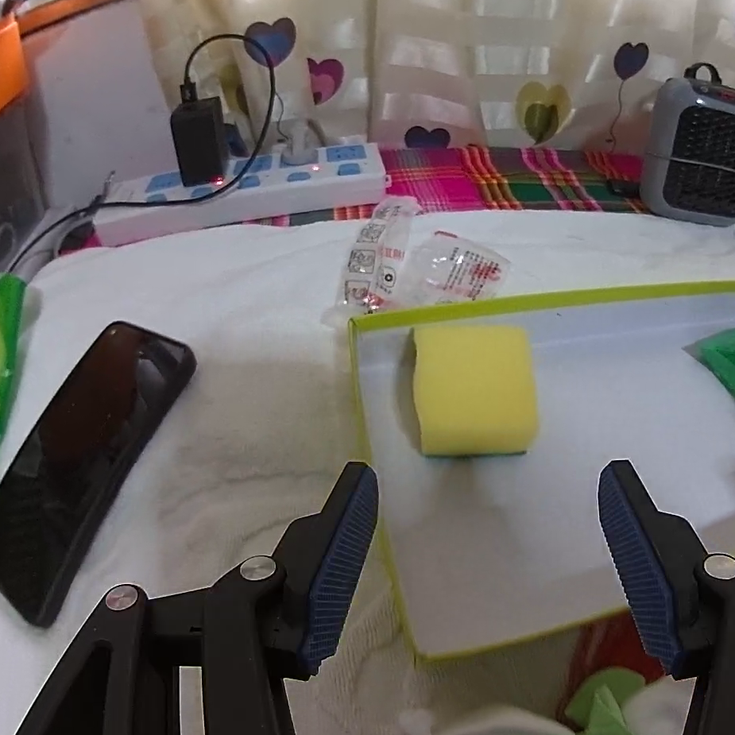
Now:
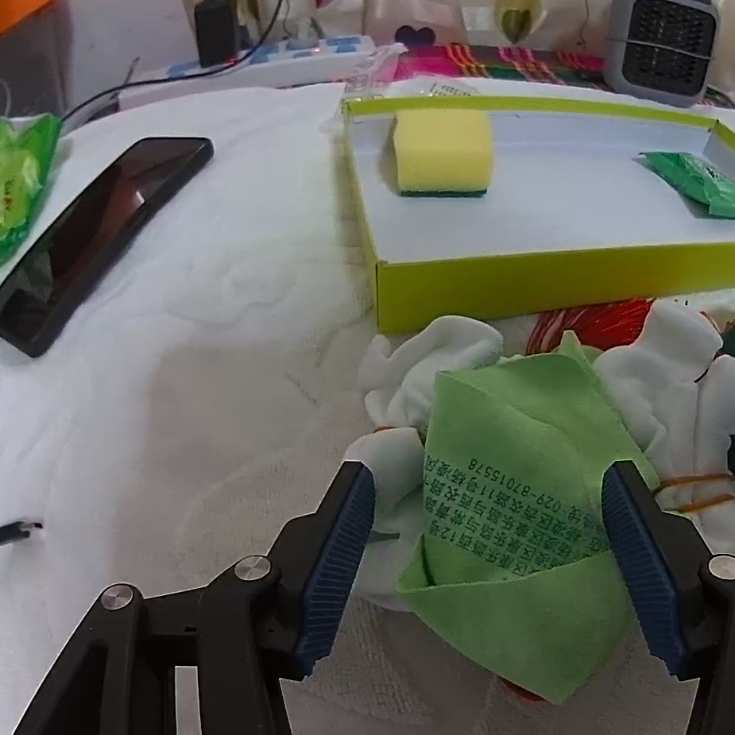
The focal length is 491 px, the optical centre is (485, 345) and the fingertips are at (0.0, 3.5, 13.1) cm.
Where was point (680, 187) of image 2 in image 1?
out of view
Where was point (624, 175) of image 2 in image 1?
[676, 381]
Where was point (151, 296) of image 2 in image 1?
[149, 568]
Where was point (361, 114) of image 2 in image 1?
[370, 330]
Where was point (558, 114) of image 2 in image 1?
[604, 306]
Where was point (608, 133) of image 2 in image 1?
[657, 315]
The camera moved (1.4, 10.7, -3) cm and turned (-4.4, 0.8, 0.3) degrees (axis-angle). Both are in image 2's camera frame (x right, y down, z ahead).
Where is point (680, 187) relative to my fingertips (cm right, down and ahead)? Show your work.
Same point in image 1: out of view, so can't triangulate
Depth ≈ 28.2 cm
Right of the camera ≈ 12.4 cm
Down from the camera ≈ -10.0 cm
From the fingertips = (right, down, depth) − fingertips = (12.4, -10.0, 28.2) − (0.0, 3.5, 13.1) = (12.4, -13.5, 15.1) cm
Between the fingers? no
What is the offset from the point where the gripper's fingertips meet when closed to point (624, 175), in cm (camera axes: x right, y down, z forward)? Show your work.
Same point in image 1: (676, 381)
Lens distortion: too large to triangulate
Depth ≈ 29.0 cm
Right of the camera ≈ 8.8 cm
Down from the camera ≈ -10.8 cm
From the fingertips = (right, down, depth) − fingertips = (8.8, -10.8, 29.0) − (0.0, 3.5, 13.1) = (8.8, -14.3, 15.9) cm
Between the fingers? no
